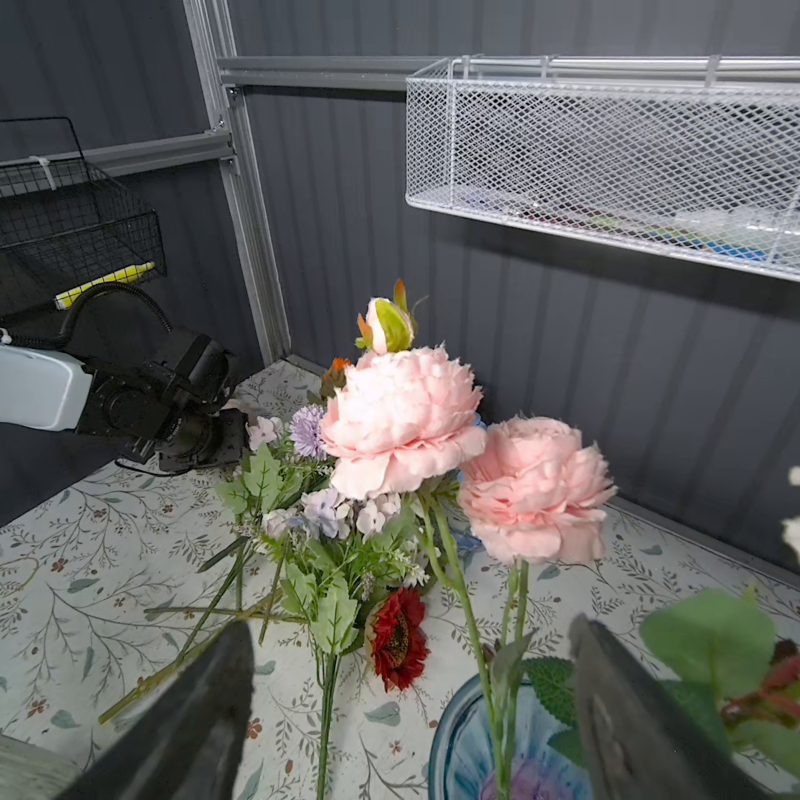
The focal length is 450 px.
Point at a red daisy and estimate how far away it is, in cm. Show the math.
Pixel: (397, 643)
Opposite edges: (393, 592), (402, 688)
Span in pixels = sqrt((402 - 393)^2 + (688 - 592)^2) = 96 px
Actual span ≈ 8.6 cm
Distance from the camera = focal length * actual span / span in pixels = 450 * 8.6 / 96 = 40.3 cm
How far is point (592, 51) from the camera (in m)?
0.425
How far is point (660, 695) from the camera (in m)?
0.072
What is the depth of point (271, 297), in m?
0.892
